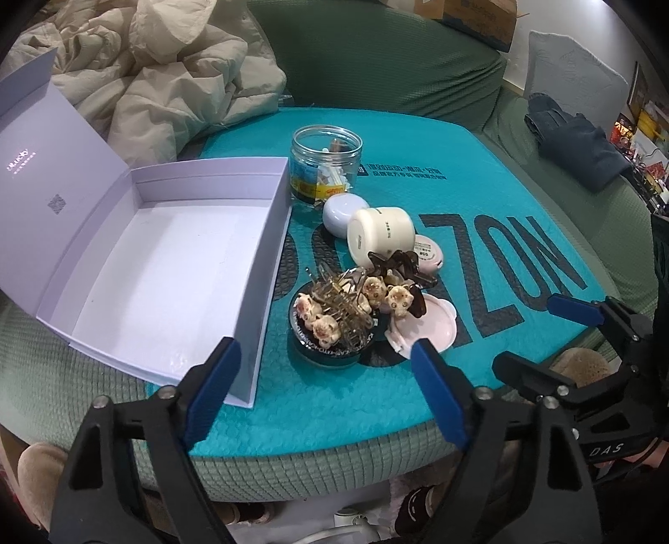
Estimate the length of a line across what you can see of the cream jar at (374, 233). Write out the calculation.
True size: about 6.0 cm
Endpoints: (348, 246), (410, 218)
Size in pixels = sqrt((410 - 348)^2 + (246 - 218)^2) = 68 px
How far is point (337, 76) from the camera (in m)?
0.503
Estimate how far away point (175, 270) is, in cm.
21.6
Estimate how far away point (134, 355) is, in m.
0.162
